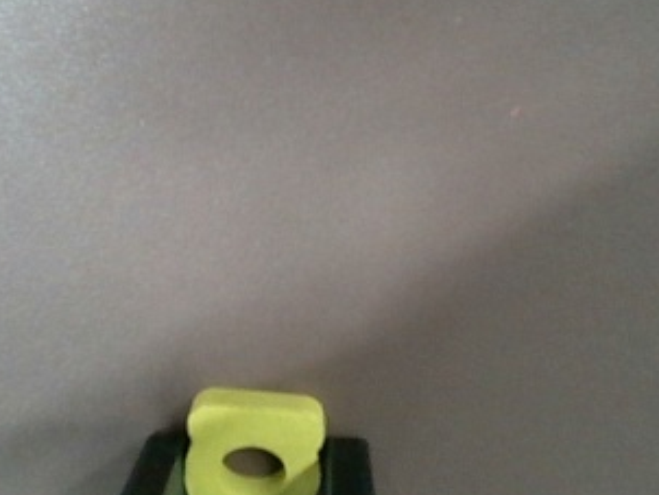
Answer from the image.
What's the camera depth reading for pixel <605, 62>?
The camera is 5.6 in from pixel <605, 62>.
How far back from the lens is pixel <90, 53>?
5.5 in, roughly.
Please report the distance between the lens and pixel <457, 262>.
Approximately 5.9 in.
